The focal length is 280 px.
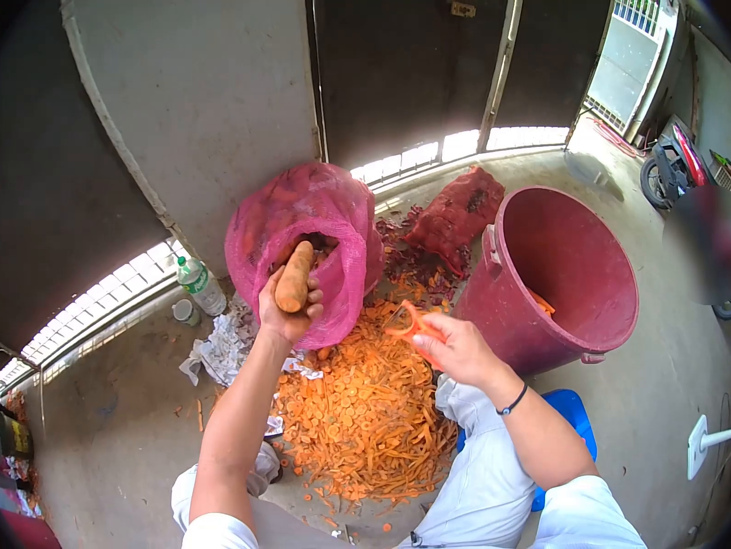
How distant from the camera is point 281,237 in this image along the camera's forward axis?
629 mm

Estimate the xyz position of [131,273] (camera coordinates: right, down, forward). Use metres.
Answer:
(-0.980, -0.010, 0.871)

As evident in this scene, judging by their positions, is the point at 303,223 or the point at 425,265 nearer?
the point at 303,223

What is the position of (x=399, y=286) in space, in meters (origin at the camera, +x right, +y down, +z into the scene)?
(0.129, 0.045, 1.051)

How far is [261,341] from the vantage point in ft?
1.348

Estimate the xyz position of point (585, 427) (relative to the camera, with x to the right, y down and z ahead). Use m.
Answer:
(0.551, 0.376, 0.456)

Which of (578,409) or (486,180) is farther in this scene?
(486,180)

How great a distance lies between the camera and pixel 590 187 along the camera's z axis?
1.453 m

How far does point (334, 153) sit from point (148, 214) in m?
0.716

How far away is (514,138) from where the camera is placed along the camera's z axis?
149.5cm

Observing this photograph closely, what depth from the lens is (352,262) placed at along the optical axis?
64.0 cm

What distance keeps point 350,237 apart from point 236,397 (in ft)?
1.365

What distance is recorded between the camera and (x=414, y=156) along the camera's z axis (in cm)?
123.2

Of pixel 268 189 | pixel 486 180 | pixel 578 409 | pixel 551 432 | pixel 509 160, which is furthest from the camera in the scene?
pixel 509 160

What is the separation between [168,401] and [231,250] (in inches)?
25.73

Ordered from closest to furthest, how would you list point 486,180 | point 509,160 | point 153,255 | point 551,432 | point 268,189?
point 551,432
point 268,189
point 153,255
point 486,180
point 509,160

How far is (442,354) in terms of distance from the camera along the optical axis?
35.0 cm

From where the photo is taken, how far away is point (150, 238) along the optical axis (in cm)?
83.8

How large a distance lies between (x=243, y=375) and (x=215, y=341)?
0.583 metres

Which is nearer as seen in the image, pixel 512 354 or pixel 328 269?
pixel 512 354

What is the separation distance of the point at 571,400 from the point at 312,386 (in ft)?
2.406

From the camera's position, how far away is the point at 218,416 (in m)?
0.318

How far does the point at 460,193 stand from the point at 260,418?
115.8 cm
